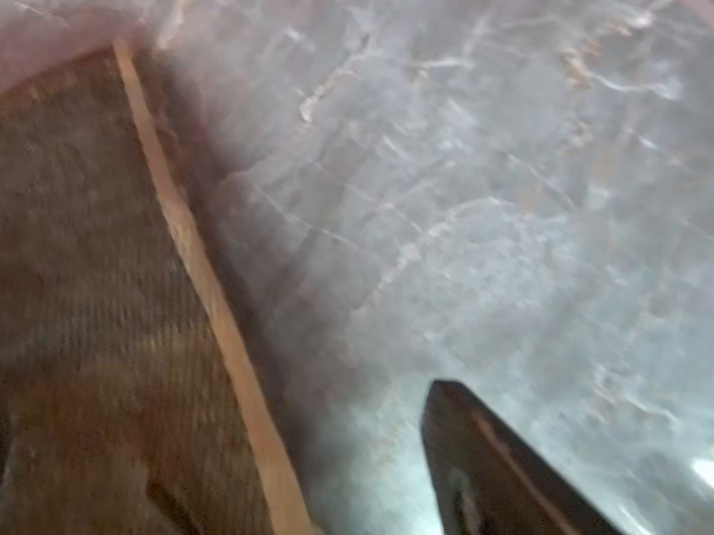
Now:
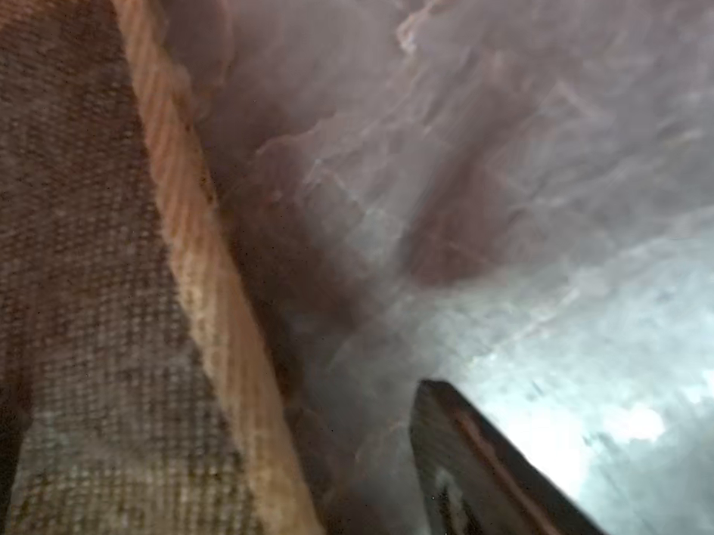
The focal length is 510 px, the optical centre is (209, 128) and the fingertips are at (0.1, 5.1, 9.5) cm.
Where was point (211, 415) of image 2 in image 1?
[190, 294]
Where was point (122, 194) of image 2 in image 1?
[132, 180]
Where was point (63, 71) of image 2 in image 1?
[93, 116]
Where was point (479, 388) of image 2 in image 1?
[357, 330]
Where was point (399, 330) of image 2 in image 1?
[307, 297]
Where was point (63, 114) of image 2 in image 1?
[93, 140]
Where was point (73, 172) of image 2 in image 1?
[100, 173]
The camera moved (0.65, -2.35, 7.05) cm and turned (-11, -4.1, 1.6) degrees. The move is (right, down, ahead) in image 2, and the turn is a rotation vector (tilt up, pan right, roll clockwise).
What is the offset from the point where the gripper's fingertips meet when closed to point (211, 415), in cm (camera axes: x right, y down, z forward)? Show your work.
Same point in image 1: (190, 294)
Lens distortion: small
Corrected for the turn = (190, 294) rotated by (11, 4.1, -1.6) degrees = (230, 191)
Disparity in y = 191 - 415 = -224 px
Pixels from centre = 191 - 128 = 63 px
Depth = (focal length × move down - pixels from centre × move ahead) / disparity = (510 × (-2.35) - 63 × 7.05) / (-224) = (-1198.5 - 444.15) / (-224) = -1642.65 / (-224) = 7.3 cm
Right of the camera ≈ 0.0 cm
Down from the camera ≈ 3.9 cm
From the fingertips = (right, down, depth) - fingertips = (0.0, 3.9, 7.3) - (0.1, 5.1, 9.5) = (-0.1, -1.2, -2.2) cm
If I closed now, would that point be between the fingertips? no
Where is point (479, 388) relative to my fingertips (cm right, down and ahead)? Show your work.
Same point in image 1: (357, 330)
Lens distortion: small
Corrected for the turn = (357, 330) rotated by (11, 4.1, -1.6) degrees = (392, 222)
Disparity in y = 222 - 388 = -166 px
Pixels from centre = 222 - 128 = 94 px
Depth = (focal length × move down - pixels from centre × move ahead) / disparity = (510 × (-2.35) - 94 × 7.05) / (-166) = (-1198.5 - 662.7) / (-166) = -1861.2 / (-166) = 11.2 cm
Right of the camera ≈ 6.0 cm
Down from the camera ≈ 5.3 cm
From the fingertips = (right, down, depth) - fingertips = (6.0, 5.3, 11.2) - (0.1, 5.1, 9.5) = (5.9, 0.2, 1.7) cm
If I closed now, would that point be between the fingertips? no
